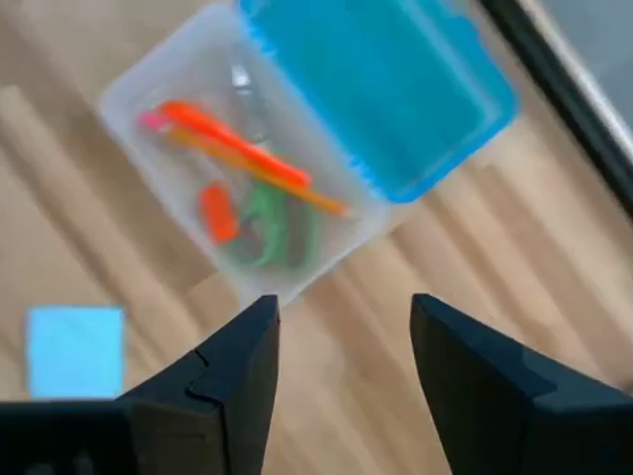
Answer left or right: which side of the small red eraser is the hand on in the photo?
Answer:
right
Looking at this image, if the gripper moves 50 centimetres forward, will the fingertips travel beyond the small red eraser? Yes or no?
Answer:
yes
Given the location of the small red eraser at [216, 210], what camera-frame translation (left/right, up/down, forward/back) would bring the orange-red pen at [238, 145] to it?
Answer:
1.9 centimetres left, 5.2 centimetres down, 1.0 centimetres forward
